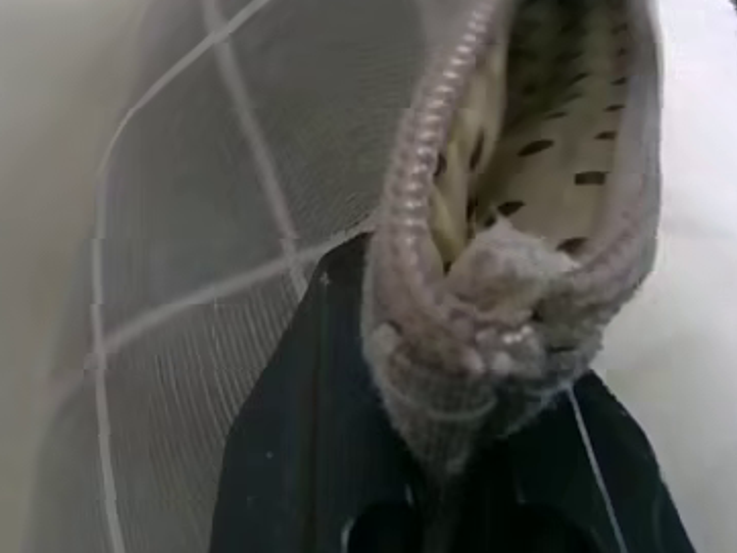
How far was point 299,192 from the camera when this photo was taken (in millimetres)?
112

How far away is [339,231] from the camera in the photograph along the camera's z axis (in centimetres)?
10.3

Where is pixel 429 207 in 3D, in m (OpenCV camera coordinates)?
(0.005, -0.006, 0.068)

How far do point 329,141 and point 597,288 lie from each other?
0.194ft

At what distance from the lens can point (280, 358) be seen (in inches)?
2.69

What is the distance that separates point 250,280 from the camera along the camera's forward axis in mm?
114

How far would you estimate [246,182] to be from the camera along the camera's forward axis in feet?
0.414

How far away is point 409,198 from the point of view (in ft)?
0.221

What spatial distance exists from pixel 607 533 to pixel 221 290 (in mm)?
74

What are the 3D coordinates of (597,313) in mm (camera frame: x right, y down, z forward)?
(17, 3, 62)

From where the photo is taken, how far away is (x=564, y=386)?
0.064 meters

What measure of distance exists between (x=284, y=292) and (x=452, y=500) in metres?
0.046

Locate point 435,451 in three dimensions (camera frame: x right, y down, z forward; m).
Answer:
(0.005, 0.013, 0.063)

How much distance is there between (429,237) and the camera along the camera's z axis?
6.6 cm

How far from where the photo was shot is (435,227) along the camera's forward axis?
67mm
